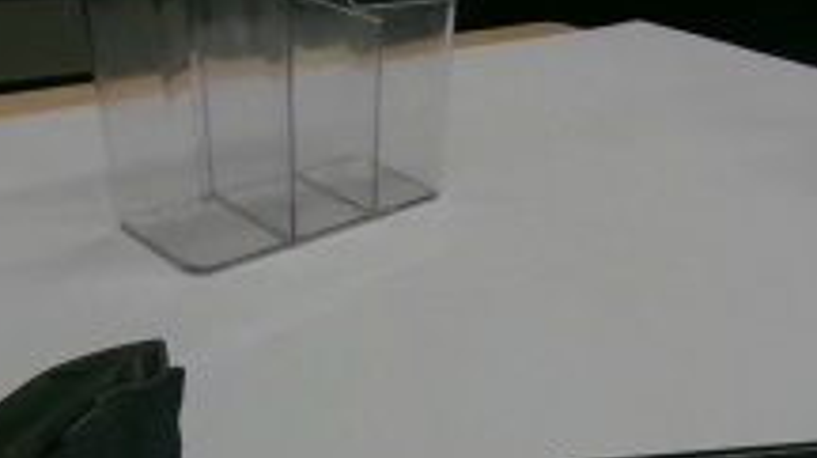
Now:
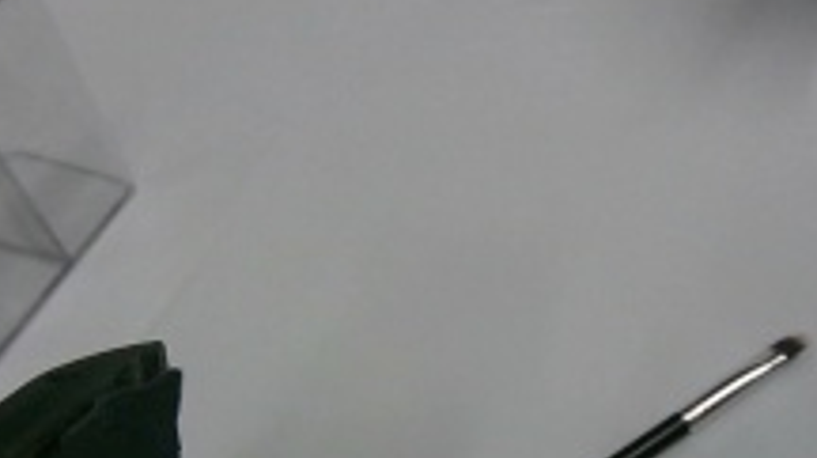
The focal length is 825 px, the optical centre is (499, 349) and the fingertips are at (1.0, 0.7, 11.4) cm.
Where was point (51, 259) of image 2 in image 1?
[360, 209]
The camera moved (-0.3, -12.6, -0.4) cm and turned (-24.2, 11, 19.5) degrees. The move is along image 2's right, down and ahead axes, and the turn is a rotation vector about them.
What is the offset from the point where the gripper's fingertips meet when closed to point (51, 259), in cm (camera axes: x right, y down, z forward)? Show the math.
Match in image 1: (360, 209)
Lens distortion: small
With the camera's turn undone = (360, 209) rotated by (24.2, -11, -19.5) degrees = (31, -115)
Parallax in y = -115 − 259 = -374 px
Pixels from centre = -115 − 349 = -464 px
Depth = (focal length × move down − pixels from centre × move ahead) / parallax = (825 × (-12.6) − (-464) × (-0.4)) / (-374) = (-10395 − 185.6) / (-374) = -10580.6 / (-374) = 28.3 cm
Right of the camera = (x − centre x) × depth / focal length = (51 − 499) × 28.3 / 825 = -15.4 cm
Down from the camera = (y − centre y) × depth / focal length = (259 − 349) × 28.3 / 825 = -3.1 cm
From the fingertips = (right, down, depth) − fingertips = (-15.4, -3.1, 28.3) − (1.0, 0.7, 11.4) = (-16.4, -3.8, 16.9) cm
If I closed now, would that point be between the fingertips? no
